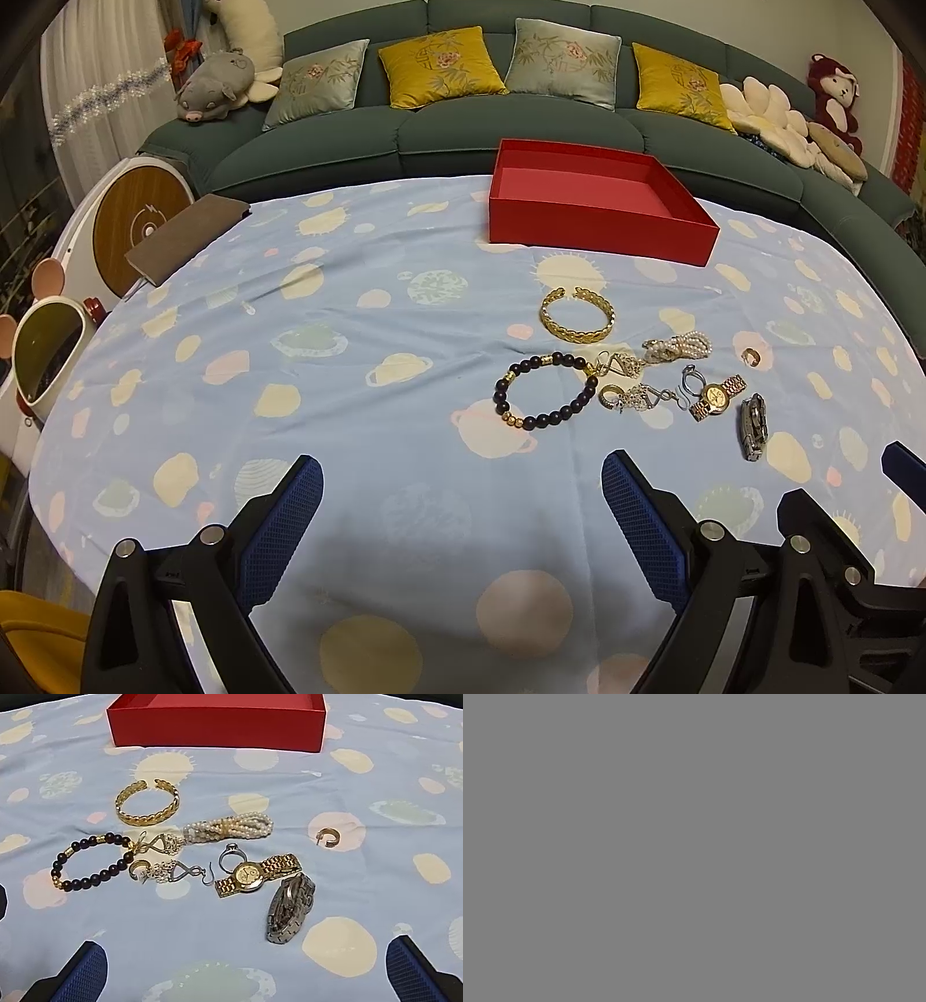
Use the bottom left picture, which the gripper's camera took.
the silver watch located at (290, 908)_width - 2.5 cm
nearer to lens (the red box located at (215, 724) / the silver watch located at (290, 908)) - the silver watch
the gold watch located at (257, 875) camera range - 23.6 cm
